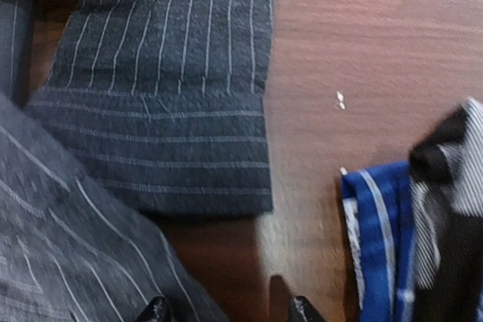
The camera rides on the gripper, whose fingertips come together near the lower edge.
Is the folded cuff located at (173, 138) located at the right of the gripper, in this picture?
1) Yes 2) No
2
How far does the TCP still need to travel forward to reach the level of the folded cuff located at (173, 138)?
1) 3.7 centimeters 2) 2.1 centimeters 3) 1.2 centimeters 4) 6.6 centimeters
4
